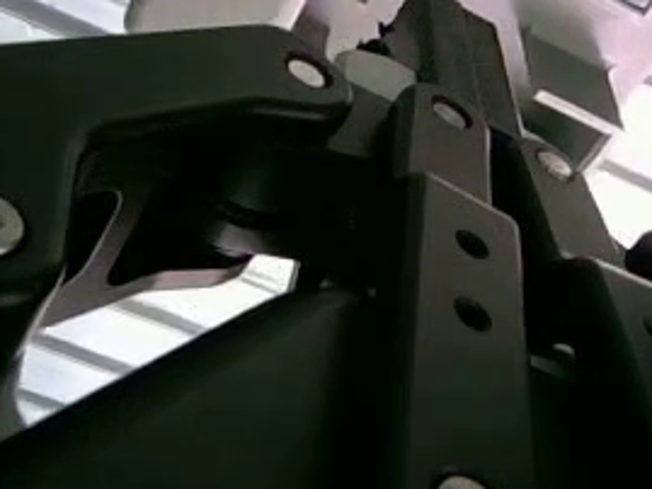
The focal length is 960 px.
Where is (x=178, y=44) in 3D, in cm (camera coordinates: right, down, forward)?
(-1.7, -2.3, 10.9)

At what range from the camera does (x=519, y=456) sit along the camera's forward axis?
0.075 m

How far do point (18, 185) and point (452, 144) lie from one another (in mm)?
55

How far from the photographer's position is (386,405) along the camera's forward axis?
76 mm

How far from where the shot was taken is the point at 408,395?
0.075m

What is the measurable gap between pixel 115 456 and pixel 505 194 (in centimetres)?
7.1

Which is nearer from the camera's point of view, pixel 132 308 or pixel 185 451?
pixel 185 451

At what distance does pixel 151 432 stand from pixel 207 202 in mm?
46

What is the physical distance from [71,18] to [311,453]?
298 mm

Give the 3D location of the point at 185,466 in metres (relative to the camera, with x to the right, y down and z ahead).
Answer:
(-0.010, 0.015, 0.071)

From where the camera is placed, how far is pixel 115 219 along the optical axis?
10.3 centimetres

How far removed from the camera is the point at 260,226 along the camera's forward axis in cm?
11.7

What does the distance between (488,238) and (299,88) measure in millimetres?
30

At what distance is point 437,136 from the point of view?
11.7cm

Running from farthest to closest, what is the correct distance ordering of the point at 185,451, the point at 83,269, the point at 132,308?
the point at 132,308 > the point at 83,269 > the point at 185,451

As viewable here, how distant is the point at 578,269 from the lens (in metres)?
0.105

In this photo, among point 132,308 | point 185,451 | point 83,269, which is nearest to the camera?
point 185,451

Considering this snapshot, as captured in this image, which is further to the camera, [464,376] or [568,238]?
[568,238]

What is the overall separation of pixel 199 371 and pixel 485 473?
0.023 m

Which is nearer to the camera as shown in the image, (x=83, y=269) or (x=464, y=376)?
(x=464, y=376)

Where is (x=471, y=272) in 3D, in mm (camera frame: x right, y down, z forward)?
(14, 3, 93)

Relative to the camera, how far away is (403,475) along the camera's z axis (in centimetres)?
6.9

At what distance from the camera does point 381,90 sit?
131 millimetres
